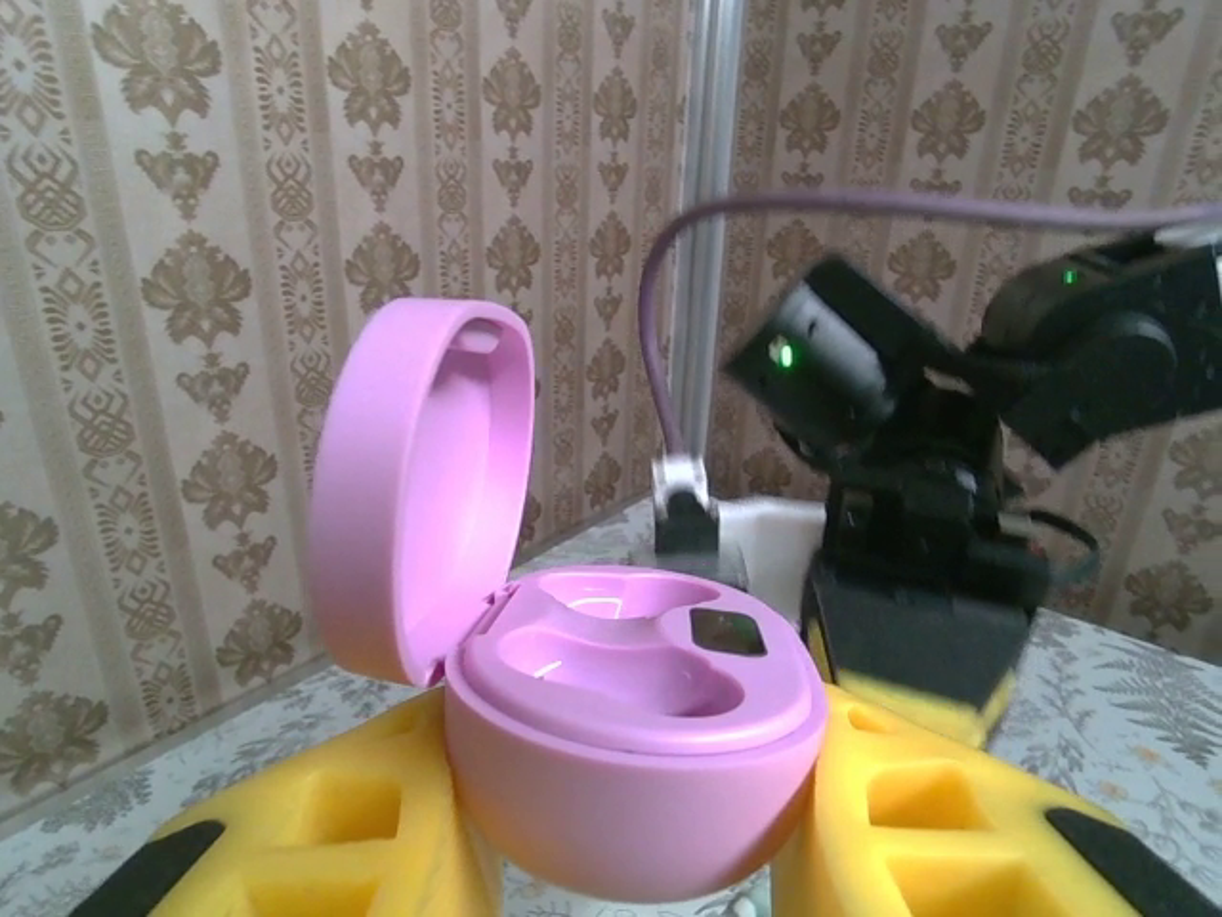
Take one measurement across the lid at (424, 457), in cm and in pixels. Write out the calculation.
True size ≈ 3.6 cm
Endpoints: (385, 679), (452, 301)
Size in pixels = sqrt((452 - 385)^2 + (679 - 301)^2) = 384 px
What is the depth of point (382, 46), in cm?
53.6
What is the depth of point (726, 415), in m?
0.951
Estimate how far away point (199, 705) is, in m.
0.550
